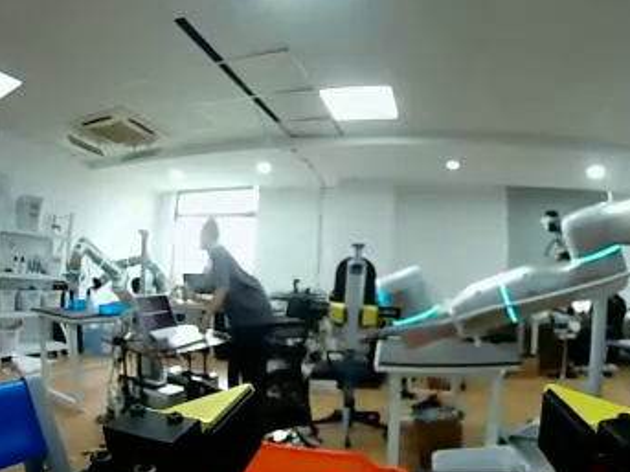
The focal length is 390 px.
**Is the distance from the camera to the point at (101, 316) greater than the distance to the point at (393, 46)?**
Yep.

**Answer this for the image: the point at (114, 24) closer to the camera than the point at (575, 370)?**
Yep.

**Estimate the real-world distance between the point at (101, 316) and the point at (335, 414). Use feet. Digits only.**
6.8

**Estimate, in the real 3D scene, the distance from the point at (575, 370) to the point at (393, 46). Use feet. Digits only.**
13.7

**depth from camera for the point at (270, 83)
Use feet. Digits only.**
9.7

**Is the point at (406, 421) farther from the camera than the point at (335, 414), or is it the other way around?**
point at (335, 414)

